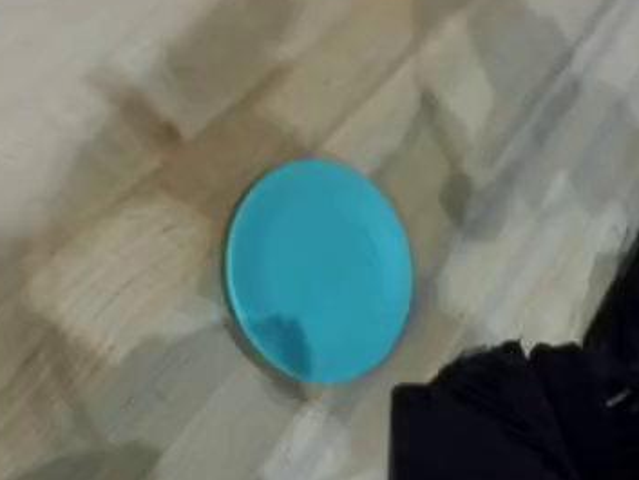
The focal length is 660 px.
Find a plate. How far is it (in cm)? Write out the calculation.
Location: (321, 268)
Endpoints: (317, 160), (317, 384)
Size in pixels = 384 − 160 = 224 px
Physical size ≈ 11.5 cm
Distance from the camera = focal length × physical size / size in pixels = 660 × 11.5 / 224 = 33.9 cm
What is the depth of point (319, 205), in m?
0.342
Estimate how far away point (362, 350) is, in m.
0.353
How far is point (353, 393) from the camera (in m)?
0.356
